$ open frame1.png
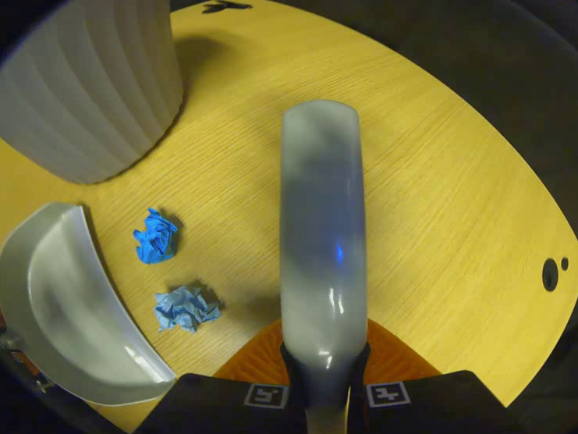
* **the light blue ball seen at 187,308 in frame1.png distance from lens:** 15 cm
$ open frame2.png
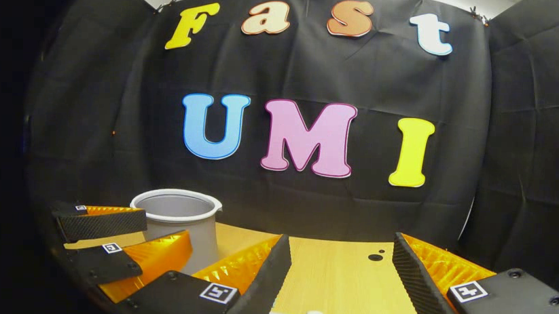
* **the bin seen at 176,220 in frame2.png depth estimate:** 36 cm
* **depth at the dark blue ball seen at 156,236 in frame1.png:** 16 cm
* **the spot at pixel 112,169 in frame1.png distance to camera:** 18 cm
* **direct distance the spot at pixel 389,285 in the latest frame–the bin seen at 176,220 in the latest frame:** 59 cm
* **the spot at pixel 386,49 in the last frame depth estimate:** 72 cm
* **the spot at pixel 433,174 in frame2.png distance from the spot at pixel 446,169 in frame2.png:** 6 cm
